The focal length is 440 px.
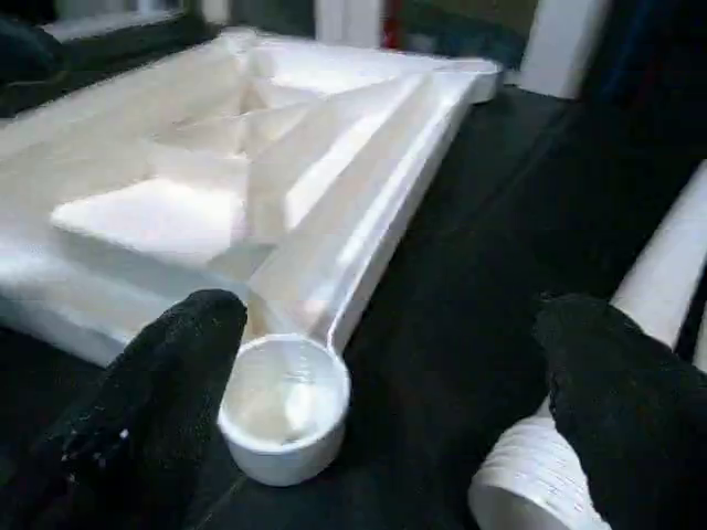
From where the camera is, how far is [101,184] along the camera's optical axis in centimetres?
38.9

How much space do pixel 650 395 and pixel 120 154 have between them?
0.446m

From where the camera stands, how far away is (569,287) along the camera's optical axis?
330 mm

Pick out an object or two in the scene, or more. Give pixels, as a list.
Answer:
- corner socket [285,402]

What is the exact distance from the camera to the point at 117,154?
400 mm

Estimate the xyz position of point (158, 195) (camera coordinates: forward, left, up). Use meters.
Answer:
(0.395, 0.179, 0.067)

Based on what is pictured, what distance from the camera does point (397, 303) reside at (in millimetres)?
313

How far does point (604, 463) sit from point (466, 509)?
0.533ft

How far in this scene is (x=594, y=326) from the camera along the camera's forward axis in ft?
0.256

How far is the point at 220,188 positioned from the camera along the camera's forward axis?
396mm

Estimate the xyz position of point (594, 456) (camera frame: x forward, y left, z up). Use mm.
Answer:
(71, -40, -31)

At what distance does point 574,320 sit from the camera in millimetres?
82

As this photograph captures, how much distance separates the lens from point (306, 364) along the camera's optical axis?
220 millimetres
